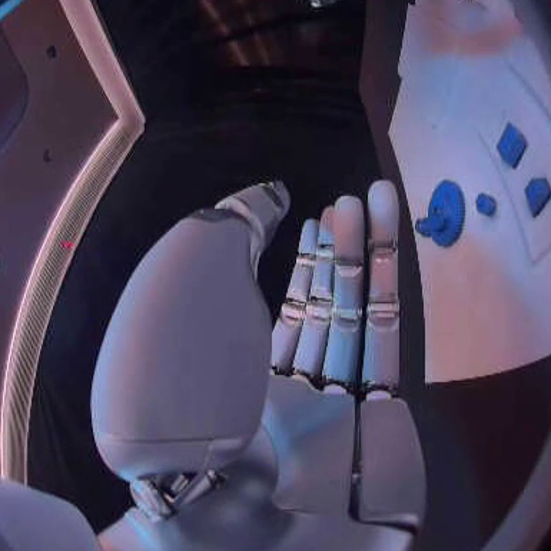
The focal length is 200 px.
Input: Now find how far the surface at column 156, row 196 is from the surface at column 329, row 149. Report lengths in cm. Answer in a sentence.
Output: The straight-line distance between the surface at column 329, row 149 and the surface at column 156, row 196 is 94.2 cm.
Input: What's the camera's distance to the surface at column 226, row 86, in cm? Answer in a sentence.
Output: The depth of the surface at column 226, row 86 is 98.1 cm.
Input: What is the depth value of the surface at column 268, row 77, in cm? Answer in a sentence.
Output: The surface at column 268, row 77 appears at a camera distance of 90.1 cm.
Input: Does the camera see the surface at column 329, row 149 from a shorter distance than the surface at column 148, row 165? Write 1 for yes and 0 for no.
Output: 1
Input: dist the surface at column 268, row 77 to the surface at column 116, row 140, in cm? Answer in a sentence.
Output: A straight line from the surface at column 268, row 77 to the surface at column 116, row 140 would be 123.3 cm long.
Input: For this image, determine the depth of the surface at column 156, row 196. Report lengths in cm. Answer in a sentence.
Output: The z-distance from the camera to the surface at column 156, row 196 is 91.1 cm.
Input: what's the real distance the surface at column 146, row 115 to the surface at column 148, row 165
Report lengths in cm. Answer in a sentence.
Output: The 3D distance between the surface at column 146, row 115 and the surface at column 148, row 165 comes to 65.4 cm.
